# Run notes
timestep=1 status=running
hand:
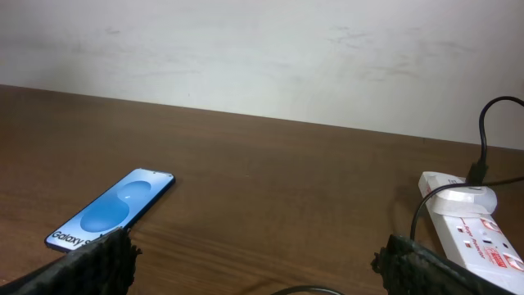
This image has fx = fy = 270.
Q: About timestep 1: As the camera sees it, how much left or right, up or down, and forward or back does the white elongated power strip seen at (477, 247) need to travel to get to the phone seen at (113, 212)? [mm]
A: 417 left, 23 up, 55 forward
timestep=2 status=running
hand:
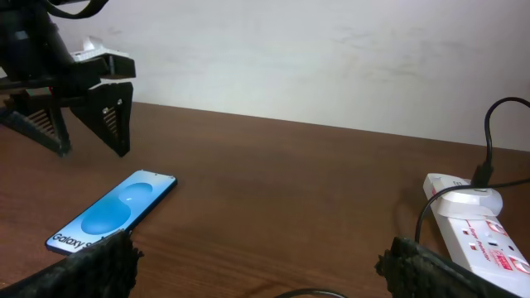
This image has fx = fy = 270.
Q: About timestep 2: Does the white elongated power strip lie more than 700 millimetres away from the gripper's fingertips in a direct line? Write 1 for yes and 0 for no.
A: 0
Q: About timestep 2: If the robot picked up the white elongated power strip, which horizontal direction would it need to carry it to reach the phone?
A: left
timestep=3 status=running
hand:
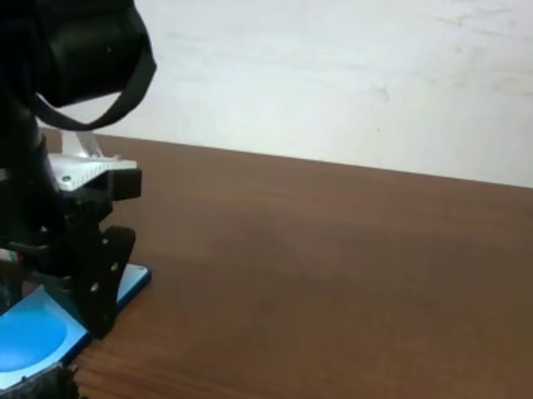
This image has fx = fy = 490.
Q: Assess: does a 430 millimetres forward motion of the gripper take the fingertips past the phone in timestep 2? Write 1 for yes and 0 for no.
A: 1
